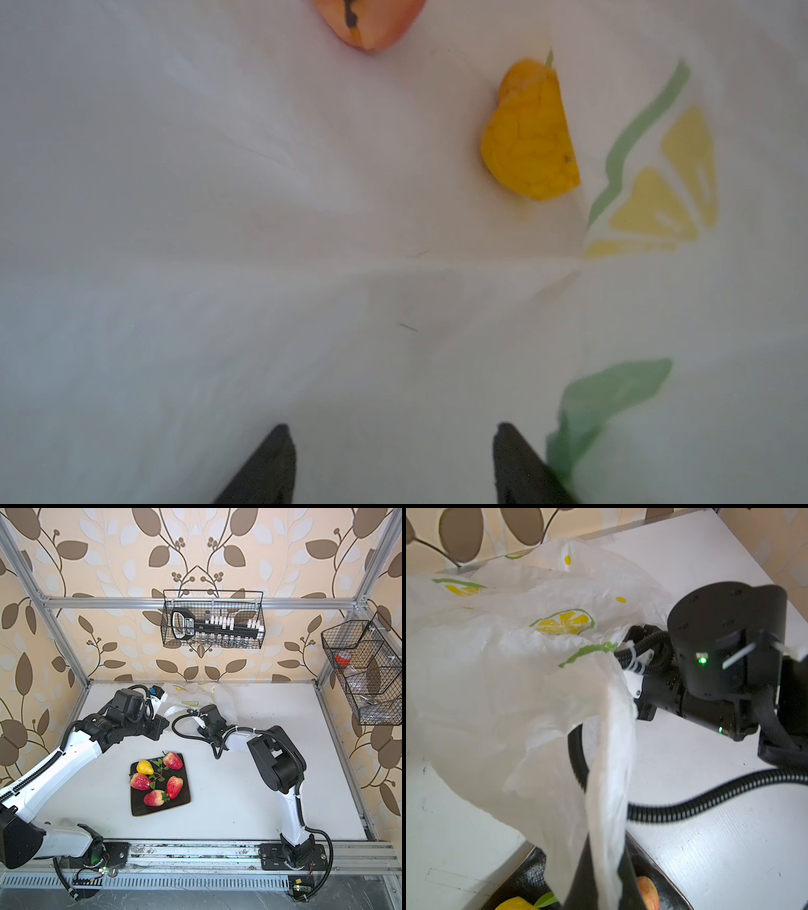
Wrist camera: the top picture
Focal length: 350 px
Quick one: pixel (106, 116) nearer the lens than pixel (489, 230)? Answer: Yes.
Report the depth difference of pixel (492, 260) with respect to pixel (146, 289). Answer: 3 inches.
What's the distance to the yellow pear at pixel (528, 131) from the camera position? Answer: 7 inches.
